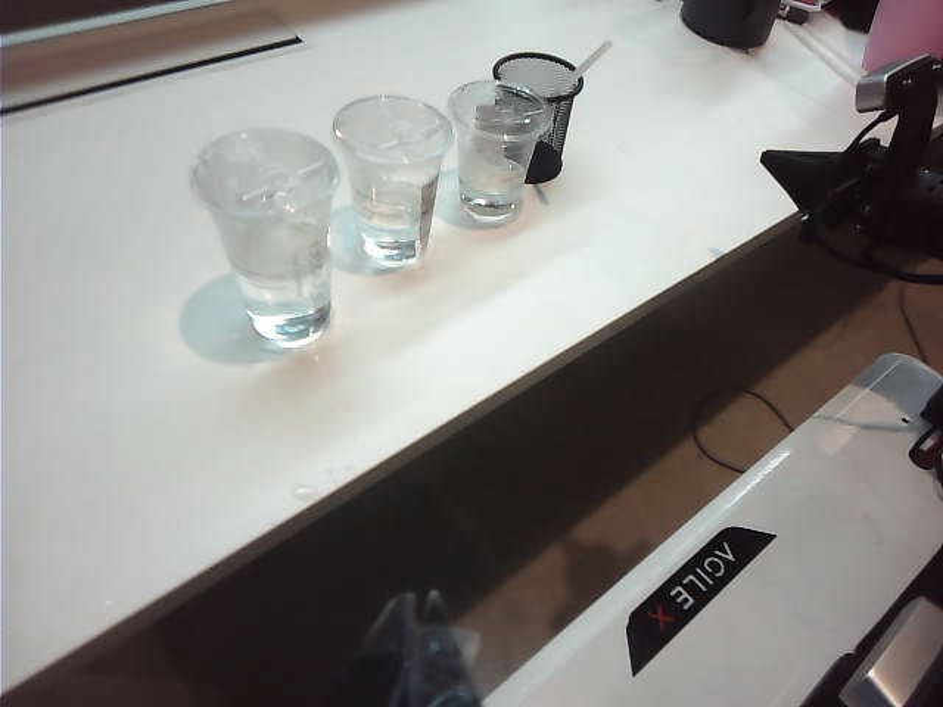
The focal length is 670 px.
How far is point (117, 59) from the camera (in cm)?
78.0
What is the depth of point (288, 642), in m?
1.088
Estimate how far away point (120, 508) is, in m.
0.444
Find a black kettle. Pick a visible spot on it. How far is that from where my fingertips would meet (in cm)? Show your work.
Where the fingertips would meet: at (418, 623), depth ≈ 9.5 cm
Black kettle: at (731, 22), depth ≈ 96.0 cm
Ahead = object depth - fingertip depth = 96.0 - 9.5 = 86.5 cm
Right of the fingertips ≈ 36.3 cm
Down from the fingertips ≈ -51.3 cm
Straight-line distance = sqrt(ahead^2 + right^2 + down^2) = sqrt(86.5^2 + 36.3^2 + (-51.3)^2) = 106.9 cm
